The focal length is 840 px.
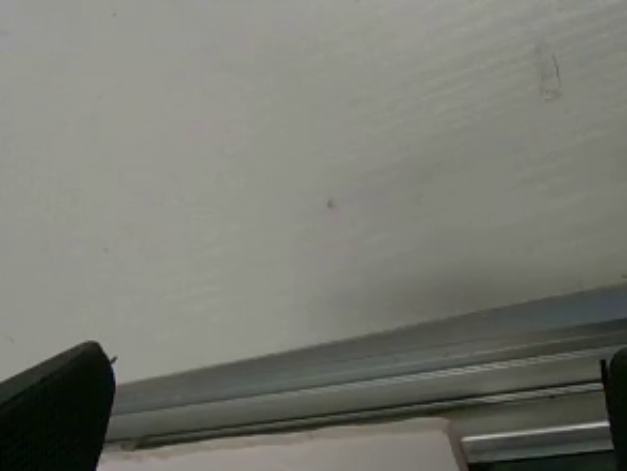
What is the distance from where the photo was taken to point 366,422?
252 millimetres

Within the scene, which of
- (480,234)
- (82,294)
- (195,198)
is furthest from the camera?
(82,294)

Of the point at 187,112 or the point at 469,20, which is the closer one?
the point at 469,20

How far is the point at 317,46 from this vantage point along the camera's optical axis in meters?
0.209

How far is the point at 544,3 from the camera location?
0.185 m

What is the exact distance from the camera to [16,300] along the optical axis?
284 mm

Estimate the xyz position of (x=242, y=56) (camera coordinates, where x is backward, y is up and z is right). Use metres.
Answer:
(-0.217, 0.045, -0.017)

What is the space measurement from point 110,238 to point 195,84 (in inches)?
2.37

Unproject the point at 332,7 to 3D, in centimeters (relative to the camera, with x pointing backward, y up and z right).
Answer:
(-20.3, 5.4, 0.5)

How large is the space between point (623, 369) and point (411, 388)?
116 millimetres

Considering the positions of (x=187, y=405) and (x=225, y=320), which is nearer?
(x=225, y=320)

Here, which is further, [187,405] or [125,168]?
[187,405]

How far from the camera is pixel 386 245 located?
0.739ft

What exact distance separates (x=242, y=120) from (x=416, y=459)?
110 mm

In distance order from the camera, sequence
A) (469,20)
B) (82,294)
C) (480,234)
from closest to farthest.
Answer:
(469,20) < (480,234) < (82,294)

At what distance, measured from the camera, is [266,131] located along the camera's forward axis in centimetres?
22.4

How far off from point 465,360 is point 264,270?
63 mm

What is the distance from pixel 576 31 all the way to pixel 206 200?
11.0 centimetres

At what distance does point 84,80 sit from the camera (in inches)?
9.35

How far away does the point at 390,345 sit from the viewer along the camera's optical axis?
9.44 inches

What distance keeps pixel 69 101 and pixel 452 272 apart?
11.7 centimetres

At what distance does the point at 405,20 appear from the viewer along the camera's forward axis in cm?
19.8

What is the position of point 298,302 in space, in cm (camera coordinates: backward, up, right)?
(-24.4, -2.0, -0.4)
